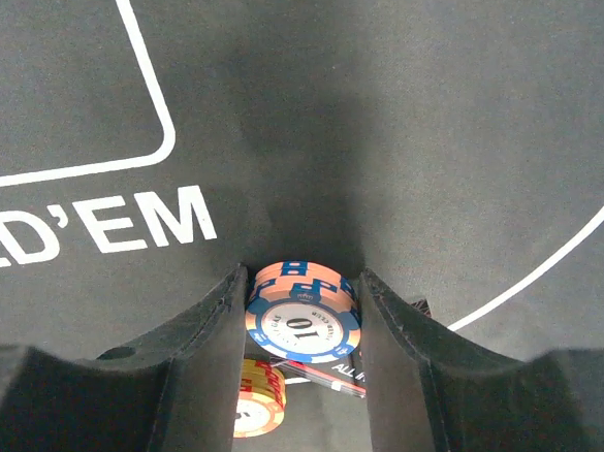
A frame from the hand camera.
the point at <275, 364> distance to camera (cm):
18.0
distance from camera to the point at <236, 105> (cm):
11.1
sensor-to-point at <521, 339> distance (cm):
18.2
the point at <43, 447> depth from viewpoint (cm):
4.0
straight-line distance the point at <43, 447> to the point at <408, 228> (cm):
12.0
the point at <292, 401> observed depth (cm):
20.8
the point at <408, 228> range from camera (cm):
14.0
